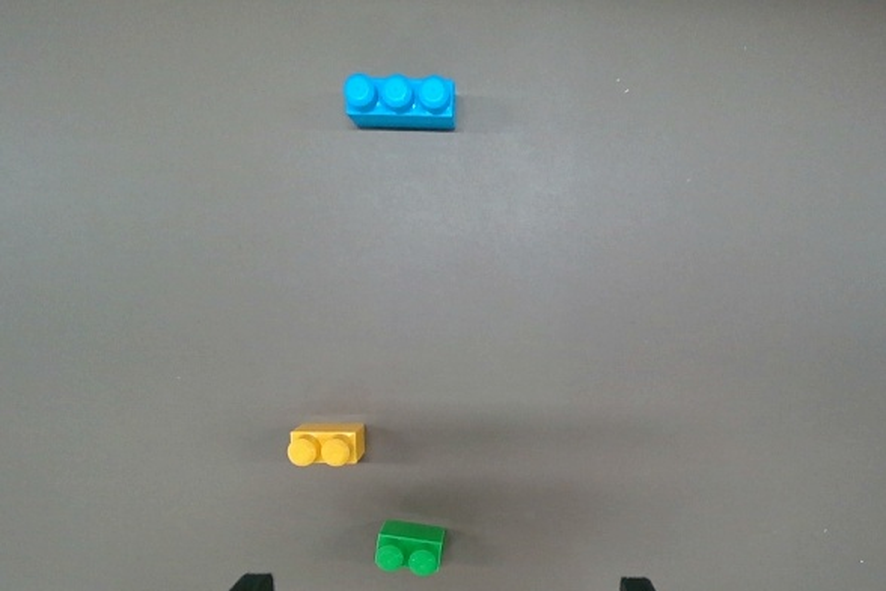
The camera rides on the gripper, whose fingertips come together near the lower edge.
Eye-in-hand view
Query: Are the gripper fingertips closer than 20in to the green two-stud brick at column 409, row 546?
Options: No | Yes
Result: Yes
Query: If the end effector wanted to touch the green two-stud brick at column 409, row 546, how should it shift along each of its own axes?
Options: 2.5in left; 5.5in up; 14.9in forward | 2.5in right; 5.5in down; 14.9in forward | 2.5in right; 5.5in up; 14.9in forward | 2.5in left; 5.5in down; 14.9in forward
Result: 2.5in left; 5.5in down; 14.9in forward
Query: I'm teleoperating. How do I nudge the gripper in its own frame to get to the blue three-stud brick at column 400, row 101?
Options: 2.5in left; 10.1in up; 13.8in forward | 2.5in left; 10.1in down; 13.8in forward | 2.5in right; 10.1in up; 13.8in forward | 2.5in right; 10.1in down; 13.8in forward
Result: 2.5in left; 10.1in up; 13.8in forward
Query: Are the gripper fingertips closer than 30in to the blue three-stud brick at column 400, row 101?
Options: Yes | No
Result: Yes
